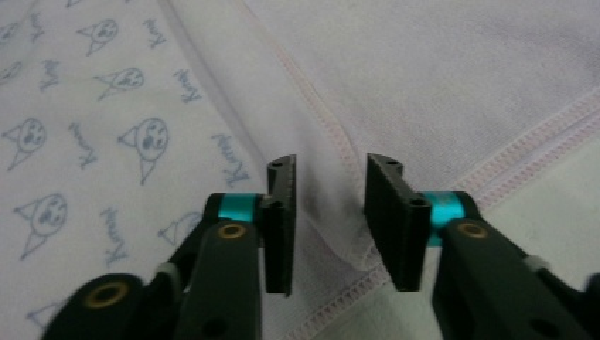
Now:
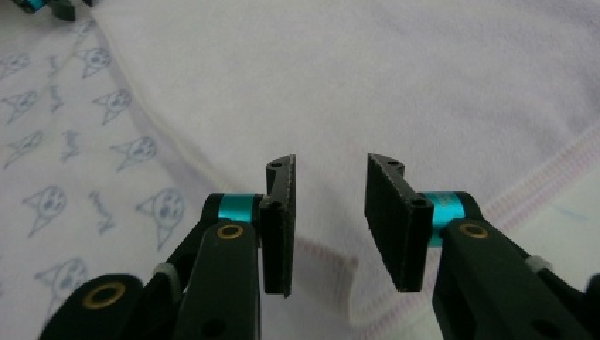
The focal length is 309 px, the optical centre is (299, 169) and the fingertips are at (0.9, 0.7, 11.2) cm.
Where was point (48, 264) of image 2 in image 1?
[28, 198]
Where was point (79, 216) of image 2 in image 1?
[60, 149]
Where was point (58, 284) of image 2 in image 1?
[37, 218]
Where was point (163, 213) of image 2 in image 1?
[146, 144]
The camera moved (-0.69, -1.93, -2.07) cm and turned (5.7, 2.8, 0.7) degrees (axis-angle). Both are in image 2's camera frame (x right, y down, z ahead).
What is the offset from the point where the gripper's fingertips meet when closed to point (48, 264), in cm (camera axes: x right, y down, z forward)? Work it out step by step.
Same point in image 1: (28, 198)
Lens distortion: small
With the camera's turn undone = (28, 198) rotated by (-5.7, -2.8, -0.7) degrees = (-4, 235)
Parallax in x = -4 - 48 = -52 px
Pixels from centre = -4 - 299 = -303 px
Depth = (focal length × move right - pixels from centre × move ahead) / parallax = (309 × (-0.69) - (-303) × (-2.07)) / (-52) = (-213.21 - 627.21) / (-52) = -840.42 / (-52) = 16.2 cm
Right of the camera = (x - centre x) × depth / focal length = (48 - 299) × 16.2 / 309 = -13.2 cm
Down from the camera = (y - centre y) × depth / focal length = (264 - 169) × 16.2 / 309 = 5.0 cm
Offset = (right, down, depth) - fingertips = (-13.2, 5.0, 16.2) - (0.9, 0.7, 11.2) = (-14.1, 4.3, 5.0) cm
Between the fingers? no
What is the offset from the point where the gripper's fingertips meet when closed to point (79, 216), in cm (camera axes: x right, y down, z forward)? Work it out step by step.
Same point in image 1: (60, 149)
Lens distortion: small
With the camera's turn undone = (60, 149) rotated by (-5.7, -2.8, -0.7) degrees = (35, 183)
Parallax in x = 35 - 79 = -44 px
Pixels from centre = 35 - 299 = -264 px
Depth = (focal length × move right - pixels from centre × move ahead) / parallax = (309 × (-0.69) - (-264) × (-2.07)) / (-44) = (-213.21 - 546.48) / (-44) = -759.69 / (-44) = 17.3 cm
Right of the camera ≈ -12.5 cm
Down from the camera ≈ 2.6 cm
Offset = (right, down, depth) - fingertips = (-12.5, 2.6, 17.3) - (0.9, 0.7, 11.2) = (-13.4, 1.9, 6.1) cm
Between the fingers? no
